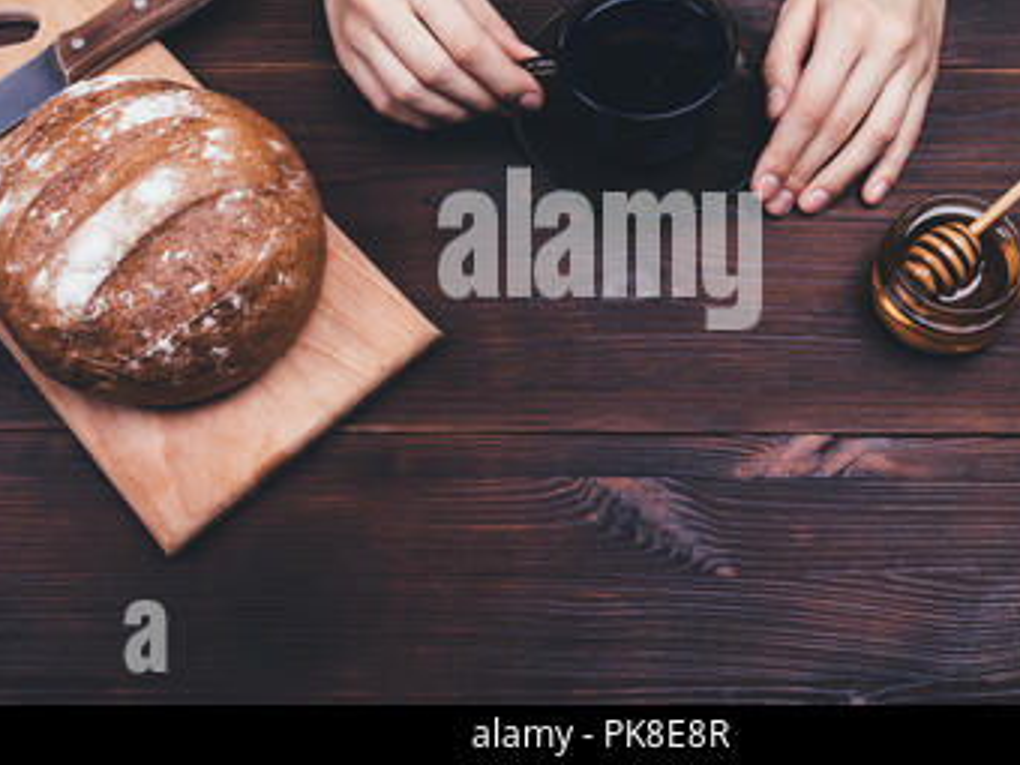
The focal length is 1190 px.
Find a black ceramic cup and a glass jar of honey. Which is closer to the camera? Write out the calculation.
Black ceramic cup: at (643, 64), depth ~ 55.9 cm
Glass jar of honey: at (958, 307), depth ~ 62.3 cm
Compare the depths: 55.9 < 62.3
Closer: black ceramic cup
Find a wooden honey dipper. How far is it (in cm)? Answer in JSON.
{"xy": [964, 241], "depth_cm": 60.8}
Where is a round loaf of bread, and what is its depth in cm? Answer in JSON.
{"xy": [151, 241], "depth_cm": 55.8}
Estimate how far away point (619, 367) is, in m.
0.639
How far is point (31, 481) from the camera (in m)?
0.628
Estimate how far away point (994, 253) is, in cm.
62.1
